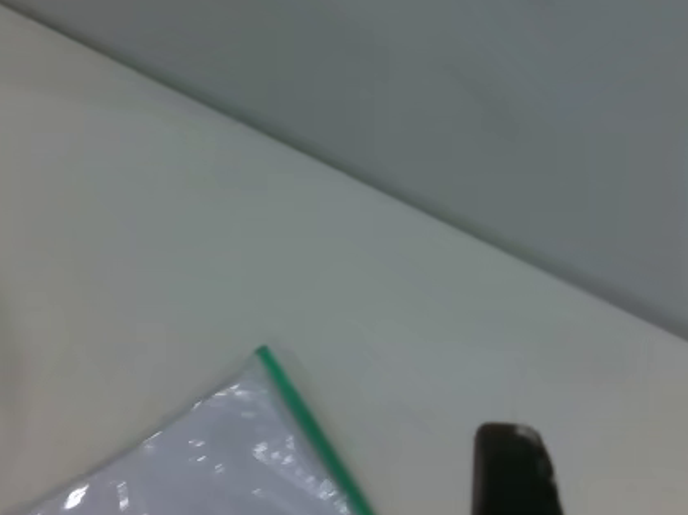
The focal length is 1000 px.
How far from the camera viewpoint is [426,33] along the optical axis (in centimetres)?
63.5

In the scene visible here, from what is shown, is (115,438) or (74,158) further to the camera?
(74,158)

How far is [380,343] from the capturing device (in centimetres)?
74.6

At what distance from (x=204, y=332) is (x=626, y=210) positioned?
0.32 m

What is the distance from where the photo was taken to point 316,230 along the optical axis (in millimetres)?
806

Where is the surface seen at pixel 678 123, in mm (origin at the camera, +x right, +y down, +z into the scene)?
(191, -77, 573)

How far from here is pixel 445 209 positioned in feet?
2.62

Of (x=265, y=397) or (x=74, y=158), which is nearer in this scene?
(x=265, y=397)

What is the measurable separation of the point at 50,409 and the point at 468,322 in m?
0.31

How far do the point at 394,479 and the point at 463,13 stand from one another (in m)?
0.31

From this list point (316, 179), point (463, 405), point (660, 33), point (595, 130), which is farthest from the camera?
point (316, 179)

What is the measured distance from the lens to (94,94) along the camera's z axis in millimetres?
898

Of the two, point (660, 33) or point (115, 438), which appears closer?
point (660, 33)

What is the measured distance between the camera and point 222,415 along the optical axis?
71.7 cm

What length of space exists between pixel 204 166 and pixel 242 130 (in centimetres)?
5.0

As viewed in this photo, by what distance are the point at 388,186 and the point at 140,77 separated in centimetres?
26.1

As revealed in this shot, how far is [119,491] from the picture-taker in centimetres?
68.9

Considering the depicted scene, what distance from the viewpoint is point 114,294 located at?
2.549 ft

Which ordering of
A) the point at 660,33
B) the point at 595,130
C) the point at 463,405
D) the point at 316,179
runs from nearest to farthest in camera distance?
the point at 660,33 < the point at 595,130 < the point at 463,405 < the point at 316,179

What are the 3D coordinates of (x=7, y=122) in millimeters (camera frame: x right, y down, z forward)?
(-297, -120, 881)

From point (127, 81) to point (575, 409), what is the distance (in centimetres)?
48.9

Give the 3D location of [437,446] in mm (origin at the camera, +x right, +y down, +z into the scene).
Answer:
(65, 131, 699)

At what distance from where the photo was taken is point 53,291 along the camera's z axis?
781 millimetres
